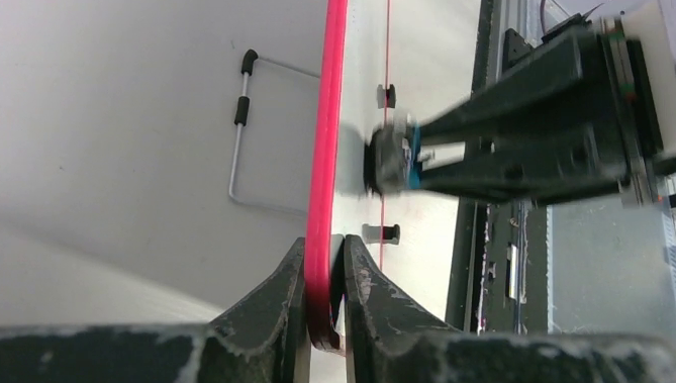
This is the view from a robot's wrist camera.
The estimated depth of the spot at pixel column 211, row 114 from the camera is 378 millimeters.
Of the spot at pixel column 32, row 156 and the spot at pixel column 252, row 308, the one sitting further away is the spot at pixel column 32, row 156.
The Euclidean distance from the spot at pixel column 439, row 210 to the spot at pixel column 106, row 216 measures 340 millimeters.
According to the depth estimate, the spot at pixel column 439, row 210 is 500 millimeters from the camera.
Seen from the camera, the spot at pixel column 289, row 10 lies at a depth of 467 millimeters.
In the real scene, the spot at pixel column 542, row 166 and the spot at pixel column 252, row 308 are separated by 152 millimeters, point to point.
